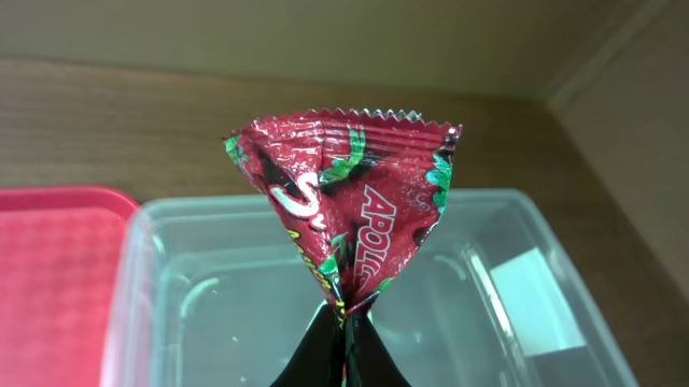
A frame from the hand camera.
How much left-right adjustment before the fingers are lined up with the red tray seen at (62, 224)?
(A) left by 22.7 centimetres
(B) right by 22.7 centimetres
(A) left by 22.7 centimetres
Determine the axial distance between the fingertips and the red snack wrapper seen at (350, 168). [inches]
0.5 inches
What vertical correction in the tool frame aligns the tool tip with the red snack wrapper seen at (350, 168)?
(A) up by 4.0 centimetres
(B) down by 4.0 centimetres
(A) up by 4.0 centimetres
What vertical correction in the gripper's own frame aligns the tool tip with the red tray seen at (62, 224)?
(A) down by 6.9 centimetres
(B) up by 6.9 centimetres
(A) down by 6.9 centimetres
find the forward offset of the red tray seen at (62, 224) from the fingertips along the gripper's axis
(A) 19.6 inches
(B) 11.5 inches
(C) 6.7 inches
(C) 6.7 inches
